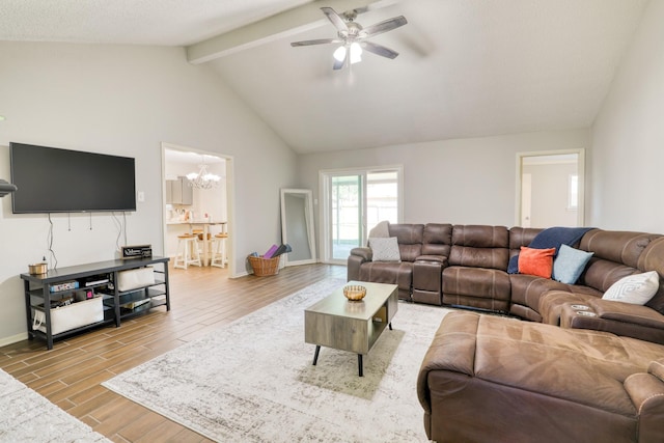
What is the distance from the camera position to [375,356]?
2.40 m

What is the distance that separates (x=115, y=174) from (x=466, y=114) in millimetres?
4976

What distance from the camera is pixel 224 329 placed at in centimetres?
296

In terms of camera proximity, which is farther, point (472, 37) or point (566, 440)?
point (472, 37)

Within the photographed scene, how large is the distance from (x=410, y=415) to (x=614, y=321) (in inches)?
52.6

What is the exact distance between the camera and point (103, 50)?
10.7 ft

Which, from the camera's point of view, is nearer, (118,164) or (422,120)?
(118,164)

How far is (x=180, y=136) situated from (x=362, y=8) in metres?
2.89

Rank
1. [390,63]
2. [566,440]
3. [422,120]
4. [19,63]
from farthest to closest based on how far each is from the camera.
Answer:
[422,120] > [390,63] > [19,63] > [566,440]

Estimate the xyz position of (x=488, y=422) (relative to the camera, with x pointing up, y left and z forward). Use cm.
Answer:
(-88, -68, 130)

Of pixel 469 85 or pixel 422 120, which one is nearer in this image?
pixel 469 85

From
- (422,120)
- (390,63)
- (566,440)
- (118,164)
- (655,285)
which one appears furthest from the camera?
(422,120)

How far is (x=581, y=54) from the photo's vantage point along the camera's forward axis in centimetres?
351

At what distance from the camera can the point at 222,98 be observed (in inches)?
194

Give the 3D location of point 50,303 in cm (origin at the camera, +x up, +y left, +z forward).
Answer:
(-74, 254, 268)

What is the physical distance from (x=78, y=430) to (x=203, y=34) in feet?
13.2

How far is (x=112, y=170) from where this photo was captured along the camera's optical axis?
132 inches

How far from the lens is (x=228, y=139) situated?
5.02 meters

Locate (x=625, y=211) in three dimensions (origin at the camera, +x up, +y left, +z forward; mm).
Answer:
(117, -3304, 3357)

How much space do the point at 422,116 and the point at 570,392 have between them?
458 cm

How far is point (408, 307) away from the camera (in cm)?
362

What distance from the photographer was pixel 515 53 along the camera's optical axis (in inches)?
143

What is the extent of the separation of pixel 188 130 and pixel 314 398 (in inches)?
156
